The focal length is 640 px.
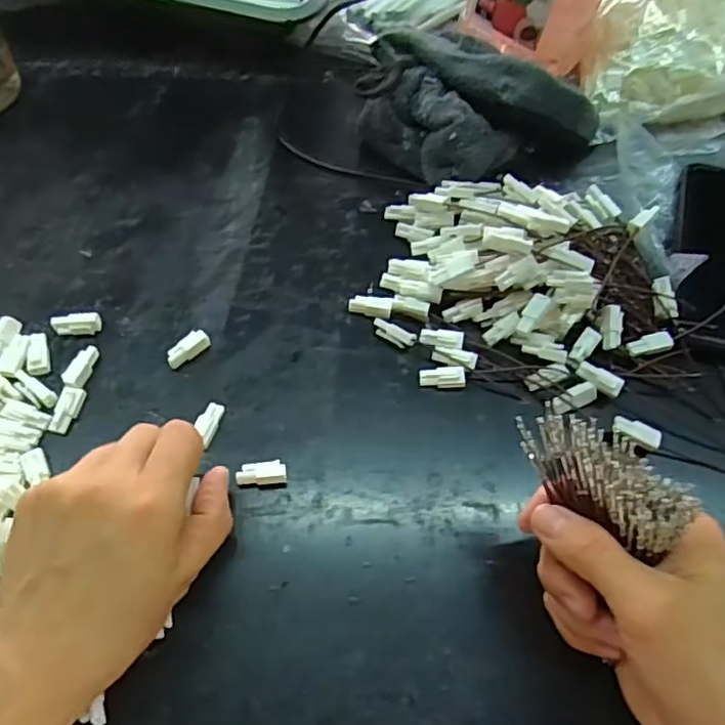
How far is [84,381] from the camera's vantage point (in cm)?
35.0

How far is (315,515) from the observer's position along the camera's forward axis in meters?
0.320

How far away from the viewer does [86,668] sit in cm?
24.4

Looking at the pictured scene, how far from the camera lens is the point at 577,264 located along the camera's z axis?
1.189 feet

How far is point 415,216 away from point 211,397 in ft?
0.578

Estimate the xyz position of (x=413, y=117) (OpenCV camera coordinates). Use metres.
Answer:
(0.035, -0.168, 0.437)

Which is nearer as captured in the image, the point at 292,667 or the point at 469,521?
the point at 292,667

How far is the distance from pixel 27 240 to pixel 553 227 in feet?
1.066

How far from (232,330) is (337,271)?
0.252 feet

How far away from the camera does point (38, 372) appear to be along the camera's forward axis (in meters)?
0.350

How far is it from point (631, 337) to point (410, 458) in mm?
153

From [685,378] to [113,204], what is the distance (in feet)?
1.226

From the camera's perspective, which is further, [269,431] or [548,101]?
[548,101]

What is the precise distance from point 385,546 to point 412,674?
5.7 cm

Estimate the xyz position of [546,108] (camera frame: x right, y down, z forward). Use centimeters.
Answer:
(12.1, -16.7, 41.8)

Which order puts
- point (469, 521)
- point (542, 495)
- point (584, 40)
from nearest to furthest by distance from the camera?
point (542, 495) → point (469, 521) → point (584, 40)

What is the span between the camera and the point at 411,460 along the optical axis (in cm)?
33.9

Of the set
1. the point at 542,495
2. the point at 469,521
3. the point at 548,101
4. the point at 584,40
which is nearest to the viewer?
the point at 542,495

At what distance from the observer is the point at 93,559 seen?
0.803 ft

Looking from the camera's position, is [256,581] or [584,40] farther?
[584,40]

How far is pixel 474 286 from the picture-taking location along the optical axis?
376mm

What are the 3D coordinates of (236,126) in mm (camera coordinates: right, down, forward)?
(-92, -172, 464)

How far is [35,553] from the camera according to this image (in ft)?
0.822
